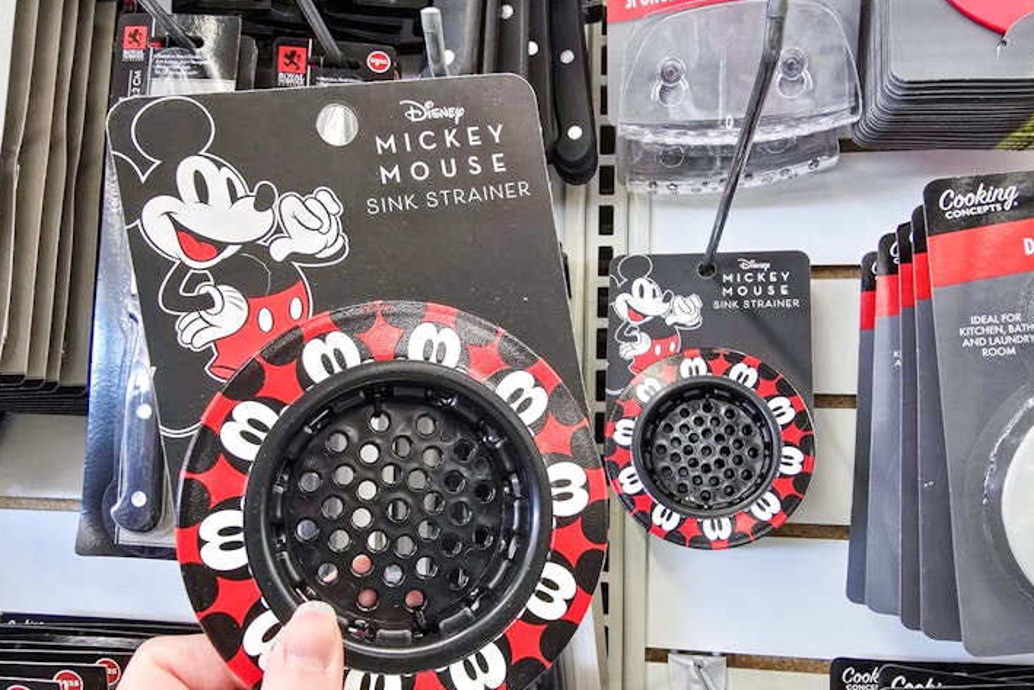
### Would a 4.4 cm slot accommodate the black handled knife near [139, 457] widthwise? Format: JSON
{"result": true}

